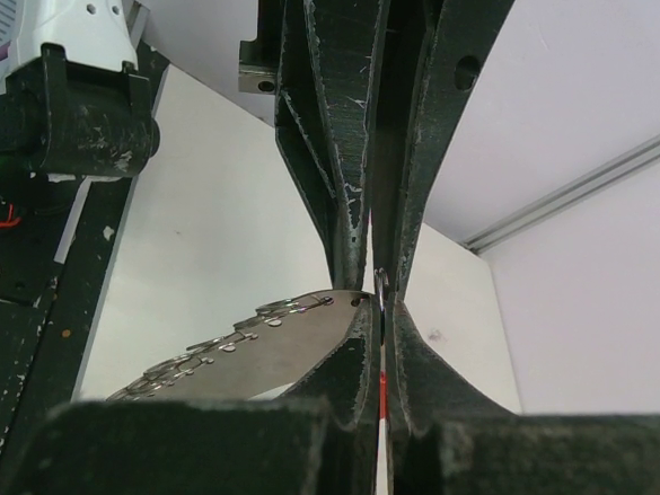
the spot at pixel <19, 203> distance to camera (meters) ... 0.405
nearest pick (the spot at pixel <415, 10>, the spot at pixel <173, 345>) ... spot at pixel <415, 10>
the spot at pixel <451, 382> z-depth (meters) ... 0.082
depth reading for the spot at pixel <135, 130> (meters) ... 0.353
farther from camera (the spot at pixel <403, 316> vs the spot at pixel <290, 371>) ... spot at pixel <290, 371>
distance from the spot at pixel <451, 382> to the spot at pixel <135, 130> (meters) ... 0.328
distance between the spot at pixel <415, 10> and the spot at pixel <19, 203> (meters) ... 0.381
